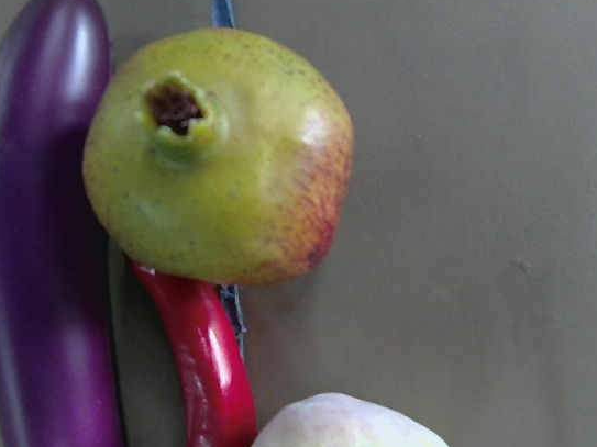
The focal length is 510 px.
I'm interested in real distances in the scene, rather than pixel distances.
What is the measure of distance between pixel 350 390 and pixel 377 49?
13.0 cm

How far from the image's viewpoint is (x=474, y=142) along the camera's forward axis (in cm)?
18.7

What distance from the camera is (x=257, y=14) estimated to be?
19.9 cm

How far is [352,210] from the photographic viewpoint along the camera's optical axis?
19.3 centimetres

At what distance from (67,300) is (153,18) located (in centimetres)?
11.4

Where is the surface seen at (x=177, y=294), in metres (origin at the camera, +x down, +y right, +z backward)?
(0.025, -0.042, -0.180)

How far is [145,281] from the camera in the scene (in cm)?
18.6

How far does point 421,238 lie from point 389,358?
47 mm

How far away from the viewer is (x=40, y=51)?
0.565 ft

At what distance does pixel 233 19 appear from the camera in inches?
7.88

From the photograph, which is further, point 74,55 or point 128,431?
point 128,431

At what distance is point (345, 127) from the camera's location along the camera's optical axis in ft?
0.46

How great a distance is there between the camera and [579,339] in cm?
18.1

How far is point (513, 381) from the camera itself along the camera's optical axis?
0.603 ft

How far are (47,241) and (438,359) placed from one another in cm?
14.4

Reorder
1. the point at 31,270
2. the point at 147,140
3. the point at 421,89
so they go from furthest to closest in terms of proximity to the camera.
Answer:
the point at 421,89
the point at 31,270
the point at 147,140

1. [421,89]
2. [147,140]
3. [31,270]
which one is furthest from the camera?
[421,89]

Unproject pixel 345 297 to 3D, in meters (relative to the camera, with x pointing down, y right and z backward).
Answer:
(0.028, 0.018, -0.193)

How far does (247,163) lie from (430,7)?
0.11m

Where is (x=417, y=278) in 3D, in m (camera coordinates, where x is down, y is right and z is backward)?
(0.021, 0.045, -0.189)

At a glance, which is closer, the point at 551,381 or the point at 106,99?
the point at 106,99

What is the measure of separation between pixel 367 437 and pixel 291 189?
2.82 inches

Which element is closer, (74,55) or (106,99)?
(106,99)
